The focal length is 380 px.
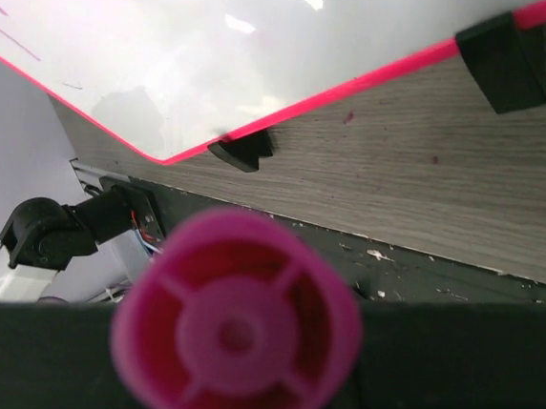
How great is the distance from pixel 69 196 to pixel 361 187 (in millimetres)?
718

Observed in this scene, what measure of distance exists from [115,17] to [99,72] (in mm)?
64

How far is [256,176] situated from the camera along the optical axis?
26.2 centimetres

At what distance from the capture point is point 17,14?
0.637ft

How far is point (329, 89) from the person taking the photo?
13.9 cm

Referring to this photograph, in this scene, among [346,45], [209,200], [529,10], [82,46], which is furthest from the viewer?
[209,200]

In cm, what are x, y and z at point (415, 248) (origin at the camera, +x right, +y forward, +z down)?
(7.1, 18.3, 2.2)

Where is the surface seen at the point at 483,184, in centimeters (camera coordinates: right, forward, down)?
(8.2, 14.2, -0.8)

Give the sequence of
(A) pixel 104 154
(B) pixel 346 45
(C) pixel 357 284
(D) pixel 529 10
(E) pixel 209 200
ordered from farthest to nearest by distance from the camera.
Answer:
(A) pixel 104 154 → (E) pixel 209 200 → (C) pixel 357 284 → (B) pixel 346 45 → (D) pixel 529 10

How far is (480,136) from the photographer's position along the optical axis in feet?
0.443

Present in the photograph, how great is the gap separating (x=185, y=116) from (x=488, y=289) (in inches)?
7.01

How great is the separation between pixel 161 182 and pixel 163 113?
19.2cm

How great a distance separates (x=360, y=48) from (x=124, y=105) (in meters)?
0.175

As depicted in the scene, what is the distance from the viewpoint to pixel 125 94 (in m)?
0.224

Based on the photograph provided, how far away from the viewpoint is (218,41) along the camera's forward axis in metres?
0.143

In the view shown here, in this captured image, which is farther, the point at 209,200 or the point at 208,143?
the point at 209,200

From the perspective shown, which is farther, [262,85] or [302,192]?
[302,192]

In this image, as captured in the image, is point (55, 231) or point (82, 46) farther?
point (55, 231)

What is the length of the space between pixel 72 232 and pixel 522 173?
1.539 ft

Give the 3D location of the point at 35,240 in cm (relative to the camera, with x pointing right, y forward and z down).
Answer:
(-27.3, 43.4, 4.2)

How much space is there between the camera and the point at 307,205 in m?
0.233

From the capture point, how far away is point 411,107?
0.150 metres

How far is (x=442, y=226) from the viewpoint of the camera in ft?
0.545
